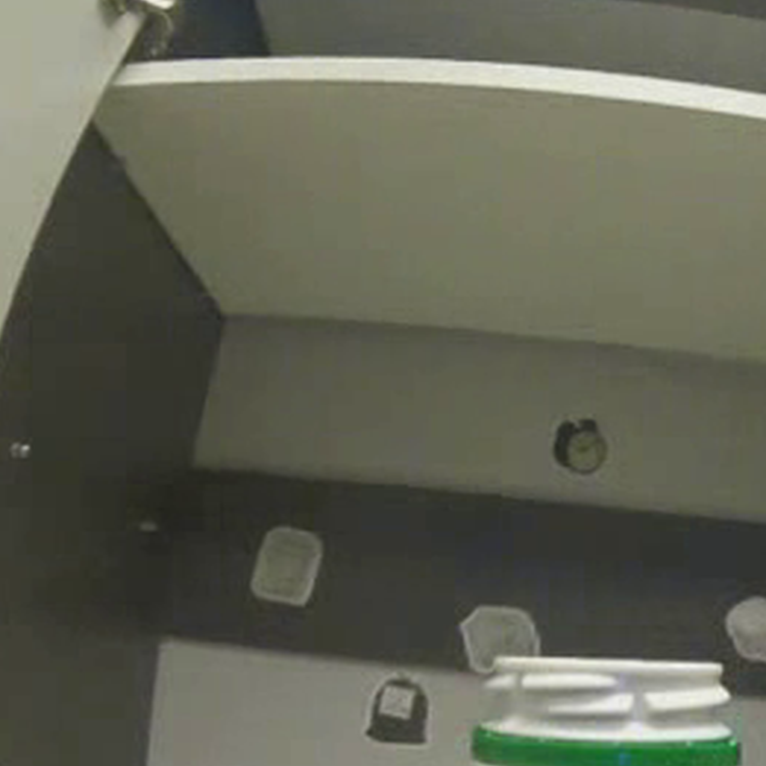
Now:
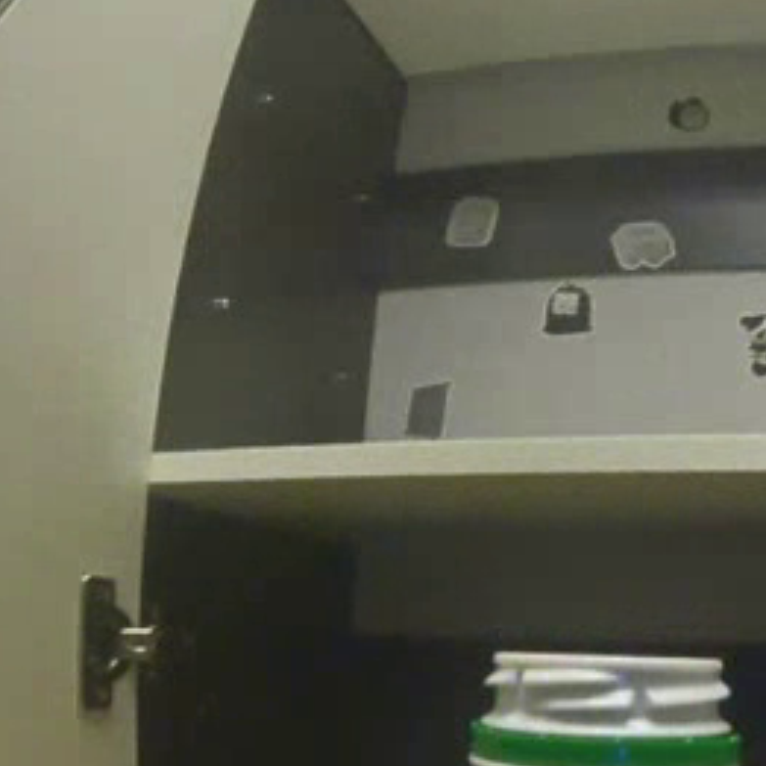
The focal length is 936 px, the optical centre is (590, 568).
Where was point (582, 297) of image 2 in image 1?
[417, 698]
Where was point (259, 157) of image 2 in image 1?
[5, 557]
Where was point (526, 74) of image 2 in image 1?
[382, 346]
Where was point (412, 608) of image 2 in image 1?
out of view
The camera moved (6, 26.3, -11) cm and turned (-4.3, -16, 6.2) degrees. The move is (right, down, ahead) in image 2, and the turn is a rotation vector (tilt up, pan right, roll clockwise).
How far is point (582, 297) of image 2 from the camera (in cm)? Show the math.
Match in image 1: (417, 698)
Lens distortion: too large to triangulate
Depth by eye ≈ 64.1 cm
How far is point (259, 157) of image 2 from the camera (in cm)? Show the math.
Match in image 1: (5, 557)
Lens distortion: too large to triangulate
Depth by eye ≈ 47.7 cm
